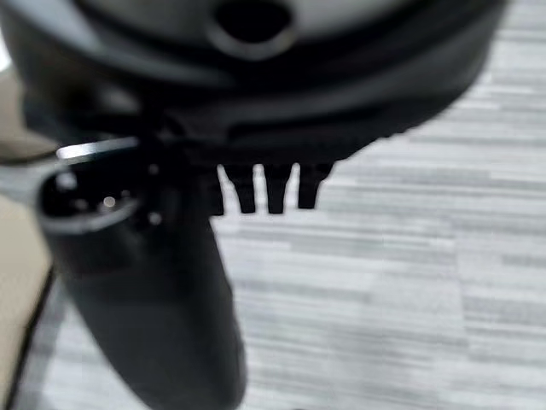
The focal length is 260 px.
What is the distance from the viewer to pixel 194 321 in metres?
0.073

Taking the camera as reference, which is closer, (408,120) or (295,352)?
(408,120)

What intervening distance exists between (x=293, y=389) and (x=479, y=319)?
404mm

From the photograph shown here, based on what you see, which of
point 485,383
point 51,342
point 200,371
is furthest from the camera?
point 51,342

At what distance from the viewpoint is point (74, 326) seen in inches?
23.75

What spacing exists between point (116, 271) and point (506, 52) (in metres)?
1.193

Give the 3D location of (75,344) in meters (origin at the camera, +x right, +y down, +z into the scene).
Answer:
(-0.452, 0.296, 0.589)

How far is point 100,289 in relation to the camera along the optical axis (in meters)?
0.062

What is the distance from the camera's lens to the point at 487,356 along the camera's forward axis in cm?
50.0

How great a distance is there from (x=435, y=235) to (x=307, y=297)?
33.3cm

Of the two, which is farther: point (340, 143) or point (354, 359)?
point (354, 359)

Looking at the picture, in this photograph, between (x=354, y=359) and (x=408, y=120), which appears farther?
(x=354, y=359)

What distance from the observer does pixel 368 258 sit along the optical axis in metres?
0.586

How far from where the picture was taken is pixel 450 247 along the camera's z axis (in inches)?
23.11

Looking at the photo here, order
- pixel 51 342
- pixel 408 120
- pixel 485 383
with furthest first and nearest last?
pixel 51 342, pixel 485 383, pixel 408 120

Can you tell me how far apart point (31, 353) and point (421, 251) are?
92.8 centimetres

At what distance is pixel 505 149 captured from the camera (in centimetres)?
67.5

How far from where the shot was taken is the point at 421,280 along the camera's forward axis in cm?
56.4

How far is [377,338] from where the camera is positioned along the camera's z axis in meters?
0.524

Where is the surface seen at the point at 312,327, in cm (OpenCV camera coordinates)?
(8.4, 23.6, 54.2)

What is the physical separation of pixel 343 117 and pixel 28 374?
85.7cm

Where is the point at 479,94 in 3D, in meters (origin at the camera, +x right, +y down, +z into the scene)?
(0.601, -0.353, 0.744)

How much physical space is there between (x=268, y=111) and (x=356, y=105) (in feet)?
0.058
